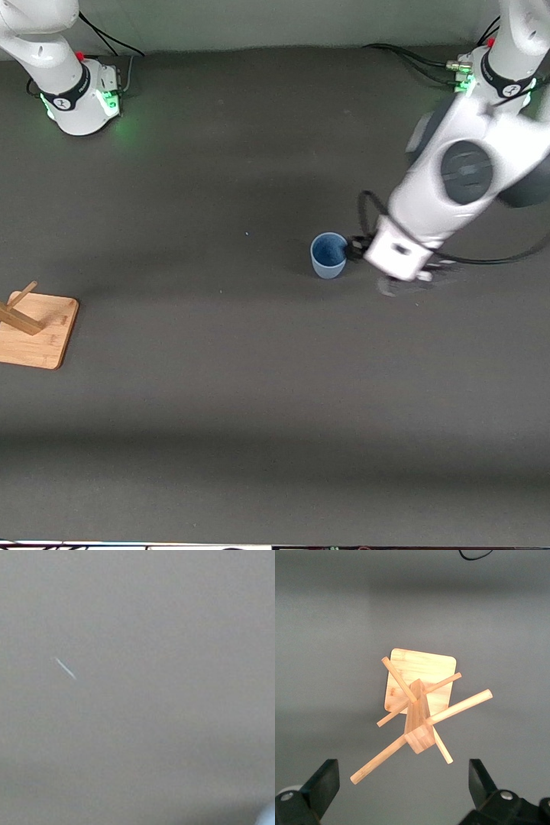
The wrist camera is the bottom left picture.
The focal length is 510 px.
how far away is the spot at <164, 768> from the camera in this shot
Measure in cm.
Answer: approximately 39.4 centimeters
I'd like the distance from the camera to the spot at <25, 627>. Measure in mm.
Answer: approximately 387 millimeters
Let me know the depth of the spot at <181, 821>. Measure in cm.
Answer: approximately 40.0 centimeters
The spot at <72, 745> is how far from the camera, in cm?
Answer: approximately 39.9 centimeters
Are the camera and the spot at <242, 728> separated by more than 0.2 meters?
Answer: yes
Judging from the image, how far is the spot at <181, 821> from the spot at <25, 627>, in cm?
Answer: approximately 18.4 centimeters
